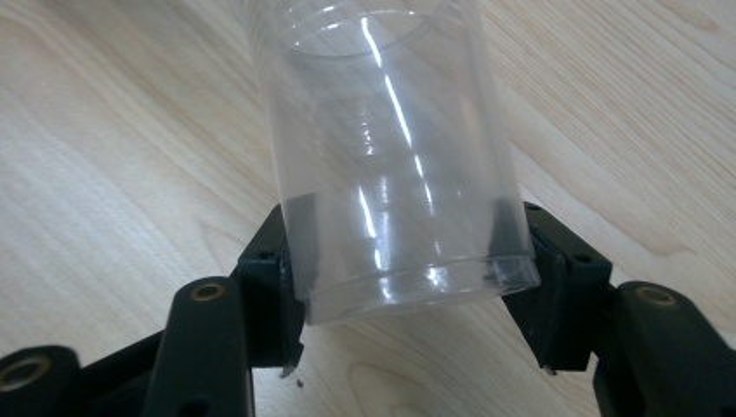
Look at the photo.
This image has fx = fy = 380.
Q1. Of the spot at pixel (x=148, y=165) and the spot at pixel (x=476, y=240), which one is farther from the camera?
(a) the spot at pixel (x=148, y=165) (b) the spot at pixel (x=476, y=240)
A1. a

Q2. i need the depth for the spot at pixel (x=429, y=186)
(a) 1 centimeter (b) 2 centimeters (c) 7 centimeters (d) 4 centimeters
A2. c

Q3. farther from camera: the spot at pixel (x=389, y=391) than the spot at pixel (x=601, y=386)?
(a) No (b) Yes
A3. b

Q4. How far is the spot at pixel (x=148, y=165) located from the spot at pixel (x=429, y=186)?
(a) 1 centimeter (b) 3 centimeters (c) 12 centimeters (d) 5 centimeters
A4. c

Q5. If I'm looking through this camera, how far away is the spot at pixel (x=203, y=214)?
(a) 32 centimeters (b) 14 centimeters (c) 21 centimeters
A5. b

